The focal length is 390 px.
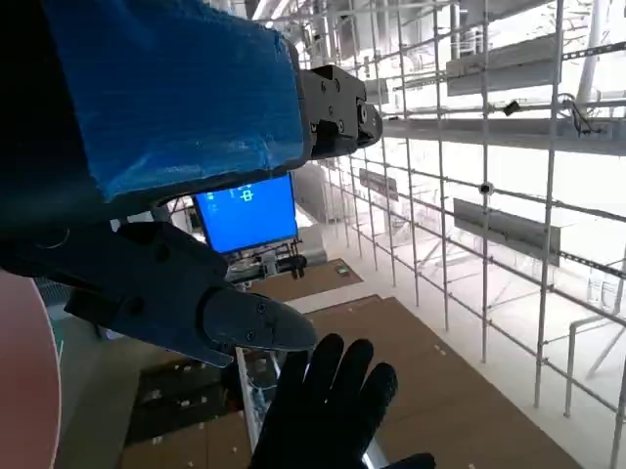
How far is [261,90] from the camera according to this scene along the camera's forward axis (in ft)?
0.188

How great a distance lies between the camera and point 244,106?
0.181 ft

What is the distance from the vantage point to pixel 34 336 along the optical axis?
0.232 meters

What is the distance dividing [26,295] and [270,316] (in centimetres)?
21.1

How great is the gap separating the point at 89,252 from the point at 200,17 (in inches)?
1.70

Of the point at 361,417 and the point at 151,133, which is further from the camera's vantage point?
the point at 361,417

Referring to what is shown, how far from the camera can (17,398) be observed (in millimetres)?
219

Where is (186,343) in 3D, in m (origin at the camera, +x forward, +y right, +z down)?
(0.083, -0.027, 0.023)

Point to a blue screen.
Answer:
[245, 214]

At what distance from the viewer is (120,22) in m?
0.044

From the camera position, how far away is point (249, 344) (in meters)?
0.093

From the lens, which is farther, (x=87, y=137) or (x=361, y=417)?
(x=361, y=417)

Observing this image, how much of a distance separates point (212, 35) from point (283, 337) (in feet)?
0.238

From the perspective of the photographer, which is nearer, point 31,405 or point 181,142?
point 181,142

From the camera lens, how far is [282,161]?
6.4cm

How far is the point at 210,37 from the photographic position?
51 mm

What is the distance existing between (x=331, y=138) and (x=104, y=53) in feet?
0.180

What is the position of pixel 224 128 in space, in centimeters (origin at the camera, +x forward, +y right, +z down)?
(5.3, -1.2, -1.5)
